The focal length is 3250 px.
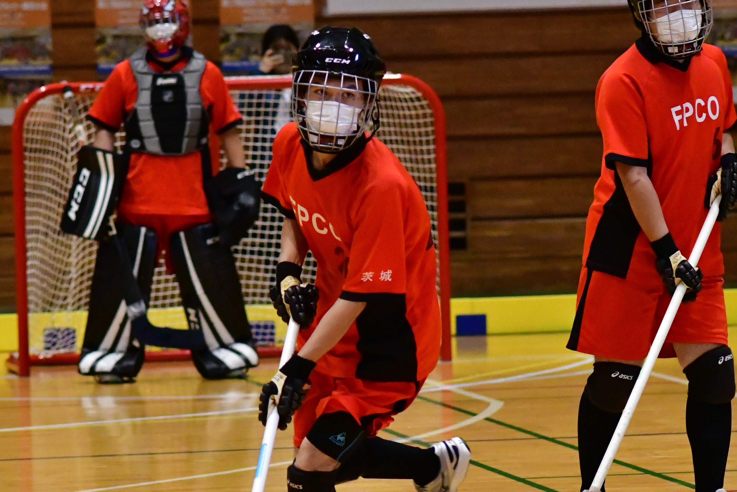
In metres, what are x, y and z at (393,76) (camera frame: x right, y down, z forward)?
(0.14, -0.90, 17.33)

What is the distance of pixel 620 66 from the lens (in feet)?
30.8

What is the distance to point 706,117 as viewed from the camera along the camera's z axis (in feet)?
31.1

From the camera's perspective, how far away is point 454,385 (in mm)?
15958

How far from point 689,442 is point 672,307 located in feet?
6.40

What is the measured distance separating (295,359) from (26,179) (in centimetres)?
1103

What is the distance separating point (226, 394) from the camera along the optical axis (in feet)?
51.2

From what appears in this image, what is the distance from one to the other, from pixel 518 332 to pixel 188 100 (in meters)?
4.69

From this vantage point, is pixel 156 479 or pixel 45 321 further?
pixel 45 321

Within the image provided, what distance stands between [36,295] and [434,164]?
8.56ft

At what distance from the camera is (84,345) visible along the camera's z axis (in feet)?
55.0

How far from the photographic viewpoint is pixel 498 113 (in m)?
21.9

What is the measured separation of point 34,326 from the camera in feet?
61.1

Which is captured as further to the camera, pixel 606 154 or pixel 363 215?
pixel 606 154

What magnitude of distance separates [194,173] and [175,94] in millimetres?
461

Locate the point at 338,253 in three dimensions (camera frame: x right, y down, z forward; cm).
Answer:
(-7, 2, 788)

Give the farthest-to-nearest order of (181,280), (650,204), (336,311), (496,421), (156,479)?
1. (181,280)
2. (496,421)
3. (156,479)
4. (650,204)
5. (336,311)

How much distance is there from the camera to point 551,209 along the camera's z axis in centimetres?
2205

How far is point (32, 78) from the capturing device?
21296mm

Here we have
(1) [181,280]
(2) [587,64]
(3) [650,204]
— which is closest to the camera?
(3) [650,204]

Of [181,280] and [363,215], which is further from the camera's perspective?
[181,280]

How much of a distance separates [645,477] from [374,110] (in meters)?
3.71

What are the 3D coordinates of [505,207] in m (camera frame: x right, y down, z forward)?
(0.93, -0.26, 22.02)
